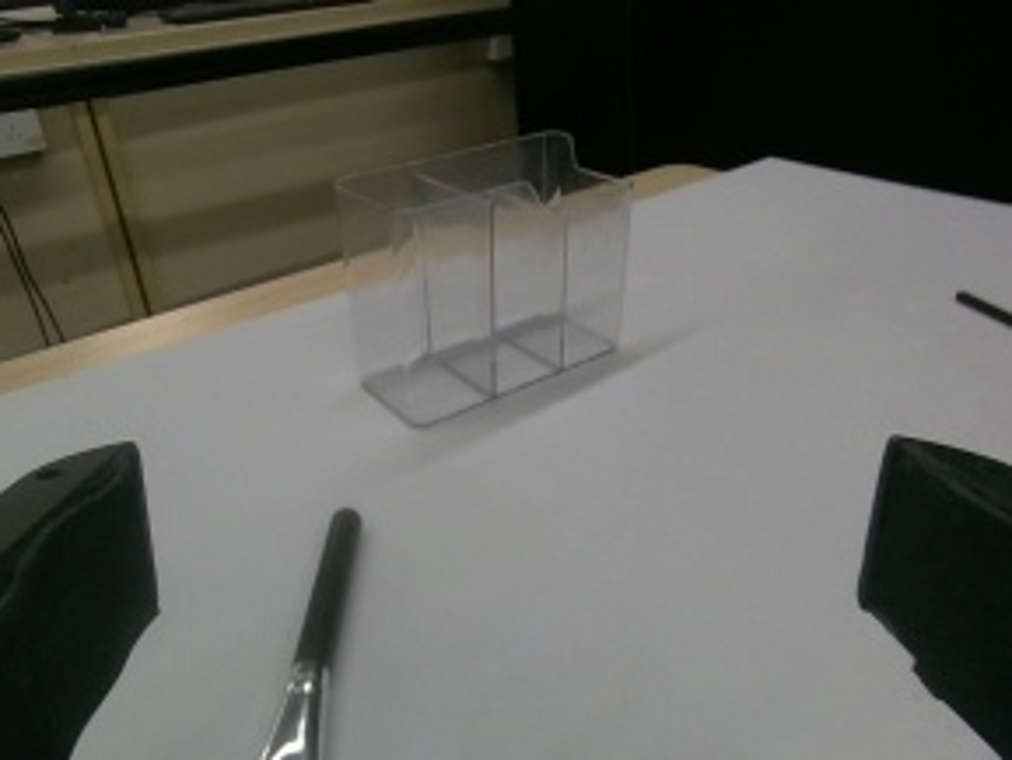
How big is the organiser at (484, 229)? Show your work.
Actual span ≈ 13.2 cm
Edge pixels: (352, 308), (625, 247)
Apparent span = √((625 − 352)² + (308 − 247)²) = 280 px
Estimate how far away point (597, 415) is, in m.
0.344
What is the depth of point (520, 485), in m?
0.305
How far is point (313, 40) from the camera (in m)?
1.141
